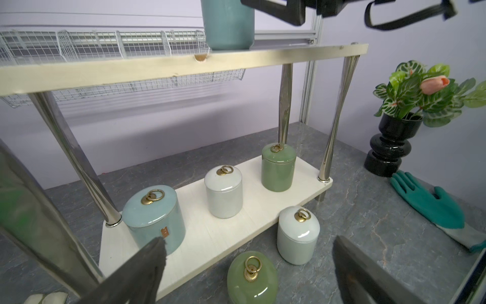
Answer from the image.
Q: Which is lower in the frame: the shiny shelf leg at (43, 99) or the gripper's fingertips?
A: In the frame, the gripper's fingertips appear lower than the shiny shelf leg at (43, 99).
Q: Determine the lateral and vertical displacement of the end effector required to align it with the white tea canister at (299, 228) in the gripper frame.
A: In the gripper's own frame, pointing the fingers straight at the white tea canister at (299, 228) calls for a shift of 3.8 inches to the right and 6.6 inches down.
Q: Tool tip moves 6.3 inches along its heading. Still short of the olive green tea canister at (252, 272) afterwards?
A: No
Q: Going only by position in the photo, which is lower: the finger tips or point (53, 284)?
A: Point (53, 284) is lower in the photo.
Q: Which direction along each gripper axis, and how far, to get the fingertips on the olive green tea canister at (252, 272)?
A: Move the gripper 0.4 inches to the right, 6.6 inches down and 3.2 inches forward.
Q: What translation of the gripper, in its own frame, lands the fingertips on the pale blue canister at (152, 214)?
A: The fingertips will meet the pale blue canister at (152, 214) after a gripper-frame move of 5.5 inches to the left, 4.3 inches down and 4.9 inches forward.
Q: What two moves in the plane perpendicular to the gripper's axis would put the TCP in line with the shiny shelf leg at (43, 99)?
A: The in-plane displacement from the gripper axis to the shiny shelf leg at (43, 99) amounts to 10.5 inches to the left and 1.7 inches up.
